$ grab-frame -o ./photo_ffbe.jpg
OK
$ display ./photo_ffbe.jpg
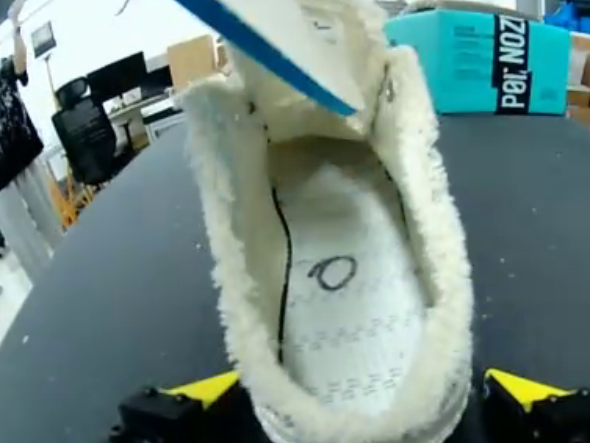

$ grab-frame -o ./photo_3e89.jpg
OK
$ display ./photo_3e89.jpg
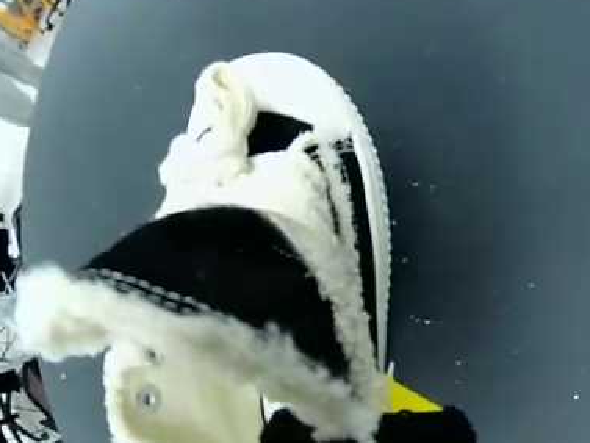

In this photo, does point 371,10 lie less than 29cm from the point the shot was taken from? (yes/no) Yes.
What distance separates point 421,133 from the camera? ~16.9cm.
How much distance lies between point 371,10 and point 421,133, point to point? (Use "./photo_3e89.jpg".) ~10.0cm.
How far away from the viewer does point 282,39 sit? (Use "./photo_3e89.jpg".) ~19.8cm.
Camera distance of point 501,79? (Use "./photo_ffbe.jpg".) ~34.9cm.
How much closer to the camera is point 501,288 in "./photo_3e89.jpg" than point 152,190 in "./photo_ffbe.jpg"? 19.9cm.
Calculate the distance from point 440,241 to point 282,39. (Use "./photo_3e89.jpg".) ~16.4cm.
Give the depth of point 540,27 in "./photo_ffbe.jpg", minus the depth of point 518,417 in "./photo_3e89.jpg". 16.2cm.
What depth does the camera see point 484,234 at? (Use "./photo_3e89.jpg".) ~15.5cm.
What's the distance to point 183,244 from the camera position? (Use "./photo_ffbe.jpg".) ~22.6cm.
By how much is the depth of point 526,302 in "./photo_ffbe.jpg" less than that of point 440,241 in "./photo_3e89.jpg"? 4.1cm.
